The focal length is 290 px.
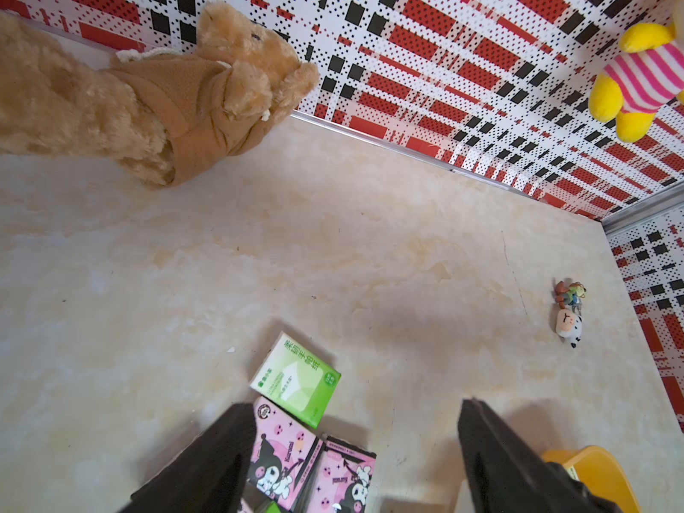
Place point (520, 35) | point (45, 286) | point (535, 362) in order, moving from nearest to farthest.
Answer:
point (45, 286), point (520, 35), point (535, 362)

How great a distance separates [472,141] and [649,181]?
17.21 inches

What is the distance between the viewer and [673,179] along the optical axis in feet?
1.95

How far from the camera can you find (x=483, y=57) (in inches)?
15.76

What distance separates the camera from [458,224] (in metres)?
0.49

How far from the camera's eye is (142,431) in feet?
0.81

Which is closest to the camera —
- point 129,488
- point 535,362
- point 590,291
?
point 129,488

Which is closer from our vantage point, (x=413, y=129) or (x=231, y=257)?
(x=231, y=257)

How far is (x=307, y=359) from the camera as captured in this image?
287 mm

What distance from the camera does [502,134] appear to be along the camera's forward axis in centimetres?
52.2

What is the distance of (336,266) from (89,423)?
258mm

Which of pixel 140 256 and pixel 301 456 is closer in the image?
pixel 301 456

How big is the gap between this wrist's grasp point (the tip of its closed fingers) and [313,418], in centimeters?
20.1

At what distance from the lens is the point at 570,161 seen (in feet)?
1.87

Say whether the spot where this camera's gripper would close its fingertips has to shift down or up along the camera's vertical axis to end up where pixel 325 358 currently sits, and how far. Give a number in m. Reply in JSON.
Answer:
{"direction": "down", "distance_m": 0.056}

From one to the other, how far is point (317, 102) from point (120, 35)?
10.38 inches

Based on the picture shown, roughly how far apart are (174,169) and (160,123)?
0.168 feet

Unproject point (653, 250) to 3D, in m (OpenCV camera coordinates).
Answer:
(0.732, -0.012, 0.640)

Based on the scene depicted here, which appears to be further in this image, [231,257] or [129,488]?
[231,257]

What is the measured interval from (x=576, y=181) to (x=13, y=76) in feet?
2.74

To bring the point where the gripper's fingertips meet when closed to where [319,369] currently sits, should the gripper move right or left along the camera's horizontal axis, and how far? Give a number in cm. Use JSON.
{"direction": "left", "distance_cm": 2.6}

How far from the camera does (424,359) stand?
36.5 cm

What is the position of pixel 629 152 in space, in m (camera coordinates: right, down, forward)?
(0.571, -0.192, 0.540)

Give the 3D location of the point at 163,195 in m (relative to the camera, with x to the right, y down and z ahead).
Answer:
(-0.194, -0.063, 0.323)

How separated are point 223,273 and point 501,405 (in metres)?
0.39

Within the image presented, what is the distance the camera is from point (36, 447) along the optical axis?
22.3cm

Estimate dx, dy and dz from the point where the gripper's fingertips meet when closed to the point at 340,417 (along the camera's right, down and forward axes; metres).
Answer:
(-0.006, 0.109, 0.209)
